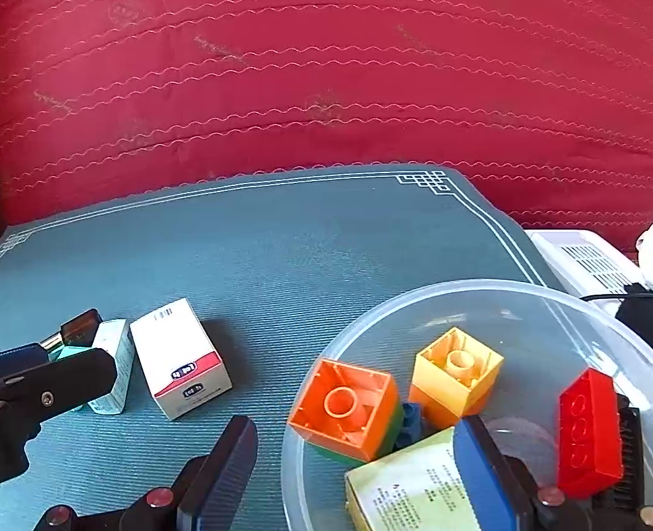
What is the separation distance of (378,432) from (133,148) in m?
0.600

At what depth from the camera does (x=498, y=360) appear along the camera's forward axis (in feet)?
0.536

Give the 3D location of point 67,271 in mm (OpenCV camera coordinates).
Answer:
(-294, -6, 358)

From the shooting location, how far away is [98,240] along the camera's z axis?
1.342 feet

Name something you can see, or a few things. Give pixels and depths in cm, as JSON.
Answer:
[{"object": "white heater", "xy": [583, 261], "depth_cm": 52.5}, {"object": "red brick", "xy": [589, 433], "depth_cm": 13.4}, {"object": "yellow block", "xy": [457, 369], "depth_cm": 16.2}, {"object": "pale green box", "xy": [414, 504], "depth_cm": 11.1}, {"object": "orange block", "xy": [347, 415], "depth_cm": 12.9}]

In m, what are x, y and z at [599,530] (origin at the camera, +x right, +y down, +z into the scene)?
(0.060, 0.056, 0.051)

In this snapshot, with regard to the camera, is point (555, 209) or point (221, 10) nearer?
point (221, 10)

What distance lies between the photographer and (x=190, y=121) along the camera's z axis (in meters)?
0.550

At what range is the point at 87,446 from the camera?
7.18 inches

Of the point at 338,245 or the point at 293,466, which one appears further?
the point at 338,245

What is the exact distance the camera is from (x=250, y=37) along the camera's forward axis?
0.509 meters

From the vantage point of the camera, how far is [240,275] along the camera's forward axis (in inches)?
12.66

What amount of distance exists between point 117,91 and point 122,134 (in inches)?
3.00

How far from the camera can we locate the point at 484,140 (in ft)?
2.030

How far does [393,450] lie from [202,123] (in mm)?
558

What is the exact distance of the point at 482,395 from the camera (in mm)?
166

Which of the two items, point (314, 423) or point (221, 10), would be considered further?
point (221, 10)

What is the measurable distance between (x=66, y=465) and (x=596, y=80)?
98.2 cm
